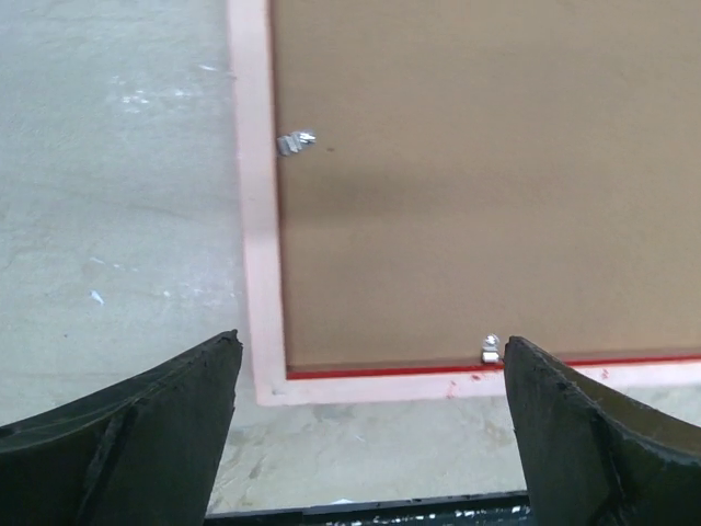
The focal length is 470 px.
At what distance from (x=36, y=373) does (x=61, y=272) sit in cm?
5.9

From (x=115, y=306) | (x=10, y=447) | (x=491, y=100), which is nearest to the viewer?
(x=10, y=447)

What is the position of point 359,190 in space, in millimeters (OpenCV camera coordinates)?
(5, -35, 230)

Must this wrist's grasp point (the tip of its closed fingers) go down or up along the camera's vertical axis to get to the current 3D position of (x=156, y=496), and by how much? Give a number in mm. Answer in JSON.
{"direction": "down", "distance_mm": 21}

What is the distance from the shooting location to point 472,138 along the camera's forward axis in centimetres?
22.4

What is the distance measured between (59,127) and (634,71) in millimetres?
268

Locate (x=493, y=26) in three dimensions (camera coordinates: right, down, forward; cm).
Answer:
(6.5, -10.7, 20.8)

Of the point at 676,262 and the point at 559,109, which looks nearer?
the point at 559,109

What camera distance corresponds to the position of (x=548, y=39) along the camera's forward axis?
0.21 m

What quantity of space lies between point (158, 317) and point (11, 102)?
0.367 ft

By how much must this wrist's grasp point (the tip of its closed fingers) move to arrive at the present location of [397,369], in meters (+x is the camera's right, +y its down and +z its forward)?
(0.019, 0.034, 0.111)

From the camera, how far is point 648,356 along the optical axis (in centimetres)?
26.2

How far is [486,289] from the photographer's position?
25.0 cm

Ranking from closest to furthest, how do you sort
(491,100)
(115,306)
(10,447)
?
(10,447) < (491,100) < (115,306)

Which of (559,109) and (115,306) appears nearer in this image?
(559,109)

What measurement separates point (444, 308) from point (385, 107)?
108 millimetres

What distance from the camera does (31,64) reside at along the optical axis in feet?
0.69

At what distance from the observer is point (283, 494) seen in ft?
0.95

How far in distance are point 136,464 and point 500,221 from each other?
0.20 metres

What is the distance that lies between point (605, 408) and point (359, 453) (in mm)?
221

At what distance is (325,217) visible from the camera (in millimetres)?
234

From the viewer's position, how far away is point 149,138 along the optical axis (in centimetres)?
22.1

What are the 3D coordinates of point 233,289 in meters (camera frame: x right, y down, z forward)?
(-0.058, 0.014, 0.245)

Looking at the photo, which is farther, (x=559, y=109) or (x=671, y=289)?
(x=671, y=289)

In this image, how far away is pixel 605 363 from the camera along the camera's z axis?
25.3 cm

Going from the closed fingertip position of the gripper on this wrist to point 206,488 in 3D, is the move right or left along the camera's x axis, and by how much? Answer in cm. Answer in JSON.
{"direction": "left", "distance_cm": 4.4}

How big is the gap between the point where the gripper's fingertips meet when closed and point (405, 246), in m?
0.10
